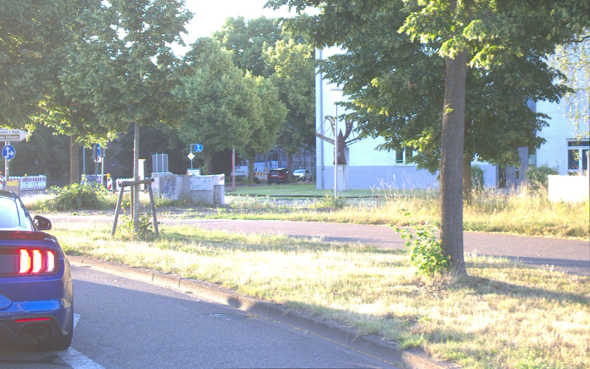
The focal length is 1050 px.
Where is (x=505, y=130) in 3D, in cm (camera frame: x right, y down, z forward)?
(502, -118, 2494)

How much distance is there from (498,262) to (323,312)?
18.7 feet

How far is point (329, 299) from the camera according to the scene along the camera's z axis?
10565 millimetres

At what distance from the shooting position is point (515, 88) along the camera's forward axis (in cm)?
2487

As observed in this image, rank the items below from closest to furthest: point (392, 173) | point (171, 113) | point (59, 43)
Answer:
point (171, 113) < point (59, 43) < point (392, 173)

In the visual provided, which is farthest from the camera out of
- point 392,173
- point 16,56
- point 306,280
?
point 392,173

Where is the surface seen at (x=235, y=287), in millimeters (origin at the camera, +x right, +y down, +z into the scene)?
(-670, 1223, 12216)

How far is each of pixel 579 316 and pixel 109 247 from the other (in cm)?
969

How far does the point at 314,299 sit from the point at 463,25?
10.9 ft

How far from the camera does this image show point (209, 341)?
8892mm

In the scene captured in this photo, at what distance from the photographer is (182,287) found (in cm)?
1312

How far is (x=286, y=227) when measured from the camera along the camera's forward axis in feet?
77.9

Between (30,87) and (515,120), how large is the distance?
11.9 metres

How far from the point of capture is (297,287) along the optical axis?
1170cm

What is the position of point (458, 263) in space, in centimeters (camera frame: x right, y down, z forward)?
(195, 96, 1243)

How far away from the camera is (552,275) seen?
1320 centimetres

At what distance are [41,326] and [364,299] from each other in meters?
3.86

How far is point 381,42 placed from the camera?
83.9ft

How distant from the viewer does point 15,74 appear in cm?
2703

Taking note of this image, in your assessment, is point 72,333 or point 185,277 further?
point 185,277

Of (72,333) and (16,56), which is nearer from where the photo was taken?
(72,333)

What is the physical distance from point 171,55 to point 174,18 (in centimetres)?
86

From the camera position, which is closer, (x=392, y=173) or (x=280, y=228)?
(x=280, y=228)
